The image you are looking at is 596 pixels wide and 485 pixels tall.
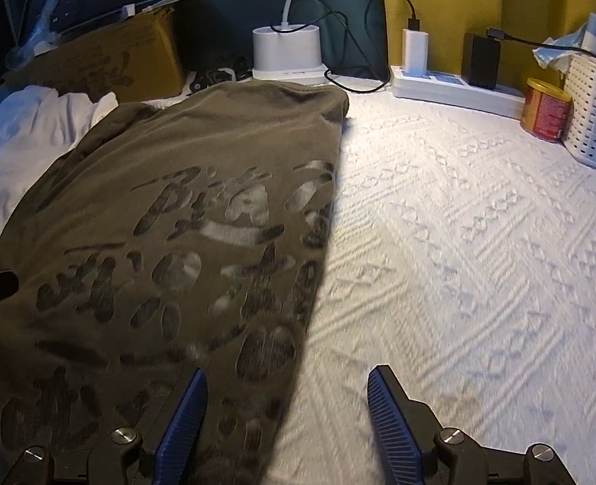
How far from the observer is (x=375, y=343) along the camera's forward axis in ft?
0.434

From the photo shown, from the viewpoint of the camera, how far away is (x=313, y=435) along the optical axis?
0.106 meters

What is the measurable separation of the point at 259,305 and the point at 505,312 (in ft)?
0.392

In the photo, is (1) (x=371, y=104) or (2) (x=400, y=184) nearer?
(2) (x=400, y=184)

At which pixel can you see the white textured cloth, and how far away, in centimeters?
(504,267), 15.5 centimeters

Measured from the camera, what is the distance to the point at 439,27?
1.011ft

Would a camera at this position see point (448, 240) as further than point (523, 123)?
No

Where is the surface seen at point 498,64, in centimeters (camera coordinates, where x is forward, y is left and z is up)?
(28.3, -22.5, 20.8)

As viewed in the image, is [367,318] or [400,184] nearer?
[367,318]

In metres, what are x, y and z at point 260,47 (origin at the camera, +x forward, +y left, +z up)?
(0.384, 0.047, 0.263)

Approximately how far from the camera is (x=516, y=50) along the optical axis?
279 millimetres

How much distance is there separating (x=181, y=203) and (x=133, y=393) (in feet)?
0.396

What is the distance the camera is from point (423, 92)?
32.6cm

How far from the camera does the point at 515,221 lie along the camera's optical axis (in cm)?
18.3

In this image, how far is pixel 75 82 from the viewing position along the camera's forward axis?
337 millimetres

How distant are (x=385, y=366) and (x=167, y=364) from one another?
0.292ft

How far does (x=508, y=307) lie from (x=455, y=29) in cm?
34.3

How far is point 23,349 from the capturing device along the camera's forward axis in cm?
12.2
